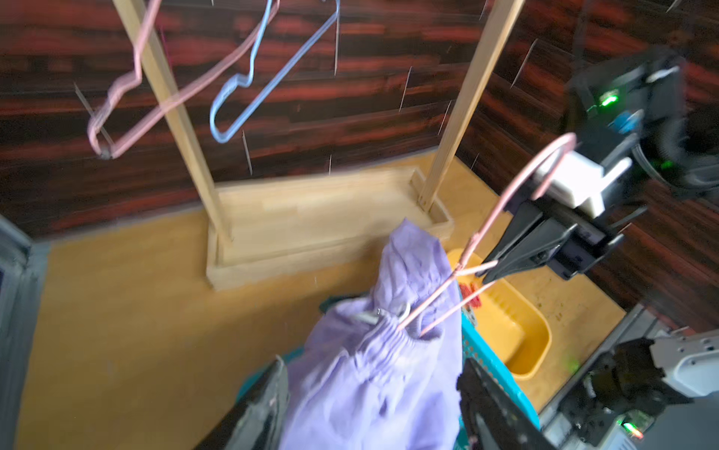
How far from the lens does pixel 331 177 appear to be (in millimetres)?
683

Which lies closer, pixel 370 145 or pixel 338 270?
pixel 338 270

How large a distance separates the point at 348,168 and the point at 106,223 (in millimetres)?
607

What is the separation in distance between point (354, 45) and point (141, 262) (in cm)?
62.0

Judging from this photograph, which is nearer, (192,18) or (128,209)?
(192,18)

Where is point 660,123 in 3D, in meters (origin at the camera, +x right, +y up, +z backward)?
(0.231, 0.077, -0.199)

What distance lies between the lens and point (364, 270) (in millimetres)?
577

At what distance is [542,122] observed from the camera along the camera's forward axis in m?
0.700

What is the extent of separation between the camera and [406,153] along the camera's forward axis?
0.928 meters

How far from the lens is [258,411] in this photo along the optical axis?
0.075 meters

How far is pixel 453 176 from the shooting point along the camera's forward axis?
0.853 metres

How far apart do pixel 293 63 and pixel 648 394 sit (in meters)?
0.817

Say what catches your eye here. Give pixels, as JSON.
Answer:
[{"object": "lavender shorts", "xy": [373, 398]}]

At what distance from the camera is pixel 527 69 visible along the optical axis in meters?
0.696

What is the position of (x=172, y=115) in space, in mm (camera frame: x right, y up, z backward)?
(-272, 147, -350)

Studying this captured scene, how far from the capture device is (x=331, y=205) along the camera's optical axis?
2.198 feet

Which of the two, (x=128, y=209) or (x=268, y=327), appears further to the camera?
(x=128, y=209)

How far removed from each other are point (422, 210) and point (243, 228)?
45.9 centimetres
